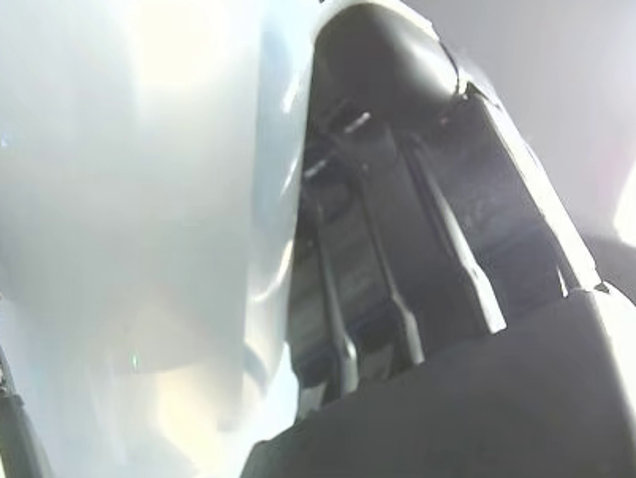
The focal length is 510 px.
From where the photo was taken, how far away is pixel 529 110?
1.731 ft

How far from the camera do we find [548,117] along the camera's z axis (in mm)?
526

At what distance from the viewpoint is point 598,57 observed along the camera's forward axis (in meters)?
0.48

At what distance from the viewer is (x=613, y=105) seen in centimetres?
49.5
